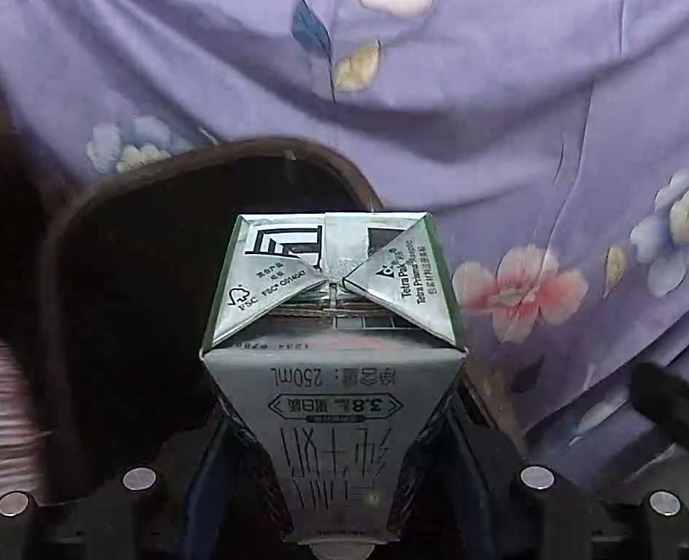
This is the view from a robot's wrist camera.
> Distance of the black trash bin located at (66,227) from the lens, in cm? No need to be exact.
I'd estimate 24 centimetres.
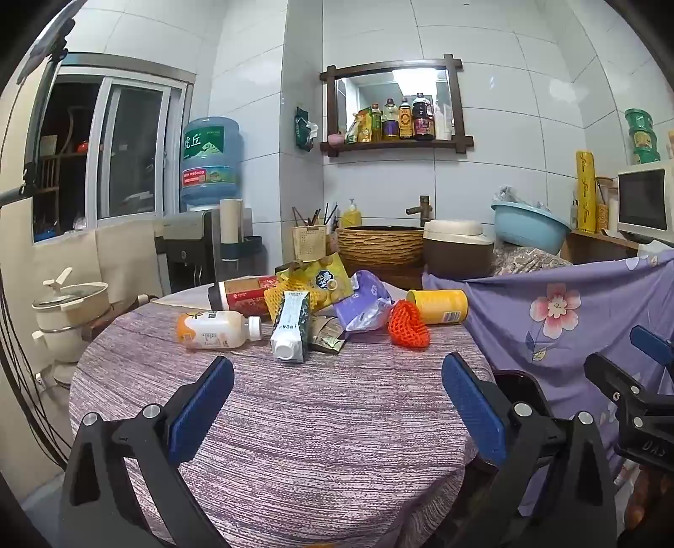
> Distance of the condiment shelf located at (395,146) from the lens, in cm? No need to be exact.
I'd estimate 110 centimetres.
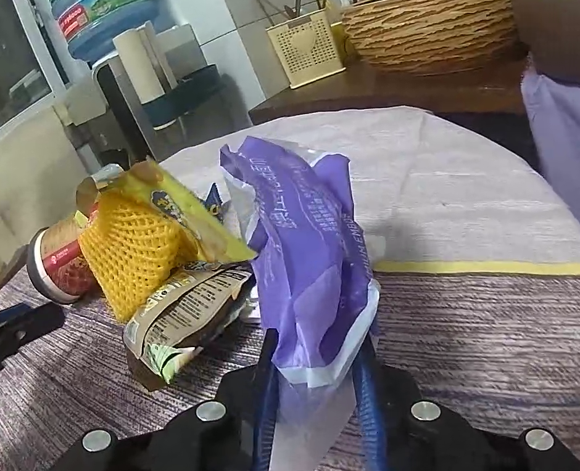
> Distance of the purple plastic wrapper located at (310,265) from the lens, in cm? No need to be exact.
I'd estimate 12 centimetres.
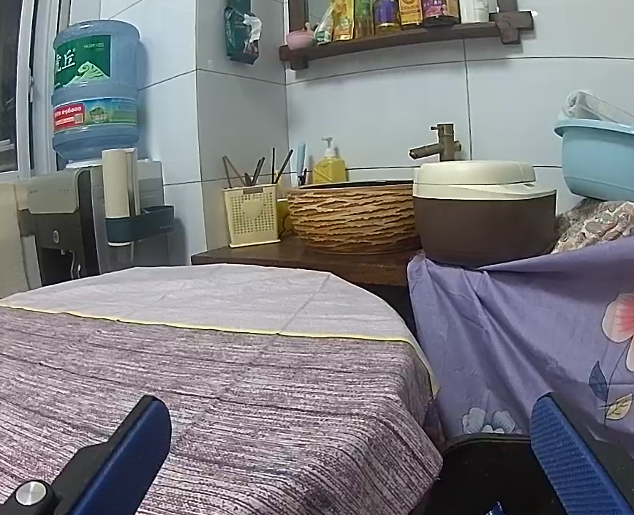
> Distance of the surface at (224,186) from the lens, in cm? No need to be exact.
I'd estimate 120 centimetres.
